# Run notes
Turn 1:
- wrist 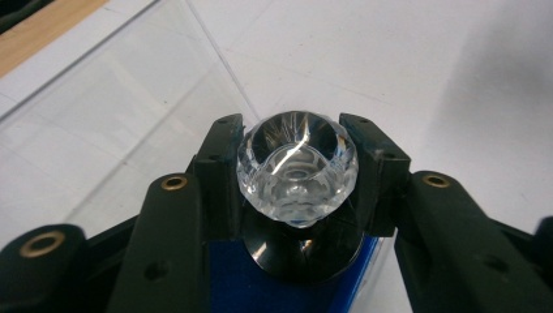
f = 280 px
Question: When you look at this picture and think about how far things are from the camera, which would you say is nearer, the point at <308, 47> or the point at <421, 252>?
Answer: The point at <421, 252> is closer to the camera.

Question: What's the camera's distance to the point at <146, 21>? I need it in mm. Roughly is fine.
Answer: Roughly 258 mm from the viewpoint.

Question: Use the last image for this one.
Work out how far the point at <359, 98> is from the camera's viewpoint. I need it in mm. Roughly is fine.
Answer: It's roughly 197 mm from the lens.

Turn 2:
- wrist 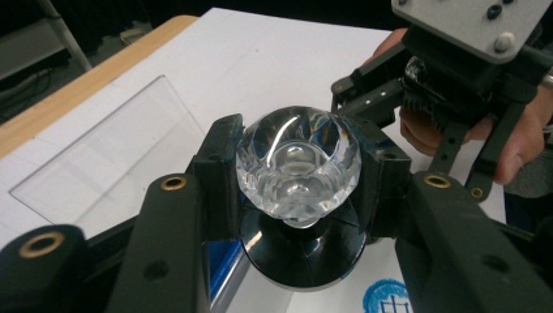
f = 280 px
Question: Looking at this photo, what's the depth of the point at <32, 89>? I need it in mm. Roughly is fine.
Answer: 1545 mm or so.

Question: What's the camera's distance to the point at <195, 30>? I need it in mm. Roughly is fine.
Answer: Roughly 512 mm from the viewpoint.

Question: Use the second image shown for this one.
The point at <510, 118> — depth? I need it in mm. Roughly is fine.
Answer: Roughly 140 mm from the viewpoint.

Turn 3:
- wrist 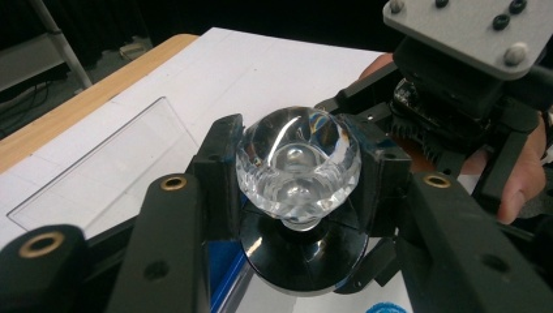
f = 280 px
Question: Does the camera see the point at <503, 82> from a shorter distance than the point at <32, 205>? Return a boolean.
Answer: true

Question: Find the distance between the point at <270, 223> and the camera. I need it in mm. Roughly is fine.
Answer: The depth is 103 mm.

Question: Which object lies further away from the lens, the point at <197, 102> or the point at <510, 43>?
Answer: I think the point at <197, 102>.

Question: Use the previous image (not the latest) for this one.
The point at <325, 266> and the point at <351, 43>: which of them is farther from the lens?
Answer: My answer is the point at <351, 43>.

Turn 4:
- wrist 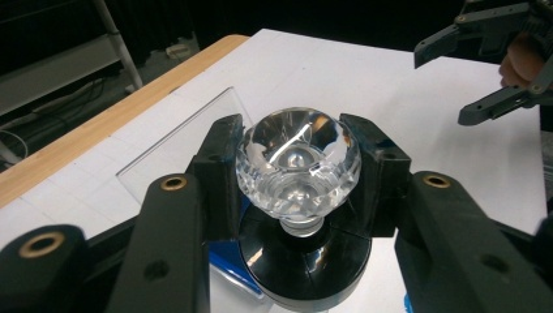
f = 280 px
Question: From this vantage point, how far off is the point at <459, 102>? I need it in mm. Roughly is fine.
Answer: 390 mm.

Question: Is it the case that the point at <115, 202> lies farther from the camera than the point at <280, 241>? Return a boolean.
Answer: true

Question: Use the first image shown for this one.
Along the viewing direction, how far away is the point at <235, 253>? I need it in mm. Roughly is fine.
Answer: Estimated at 134 mm.

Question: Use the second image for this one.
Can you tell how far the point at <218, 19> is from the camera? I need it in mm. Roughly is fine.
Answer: That's 539 mm.

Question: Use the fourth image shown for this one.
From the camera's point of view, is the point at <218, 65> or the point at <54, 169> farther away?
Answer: The point at <218, 65> is deeper.

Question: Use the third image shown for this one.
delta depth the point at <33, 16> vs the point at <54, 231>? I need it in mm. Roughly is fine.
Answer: The point at <33, 16> is farther by 1317 mm.

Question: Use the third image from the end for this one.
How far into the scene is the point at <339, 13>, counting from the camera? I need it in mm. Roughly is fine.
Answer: Somewhere near 756 mm.

